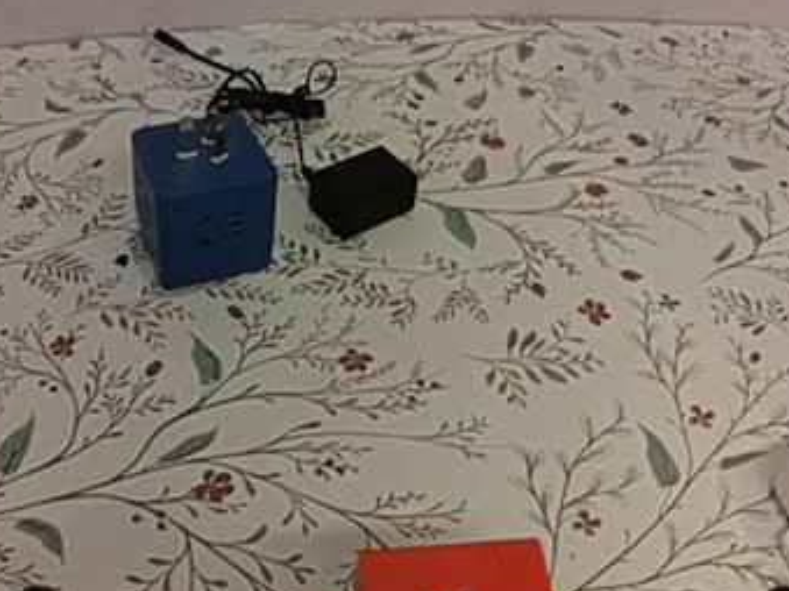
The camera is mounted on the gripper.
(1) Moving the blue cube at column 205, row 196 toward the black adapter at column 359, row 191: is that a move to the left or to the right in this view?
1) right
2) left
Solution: 1) right
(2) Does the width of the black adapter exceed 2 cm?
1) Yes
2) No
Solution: 1) Yes
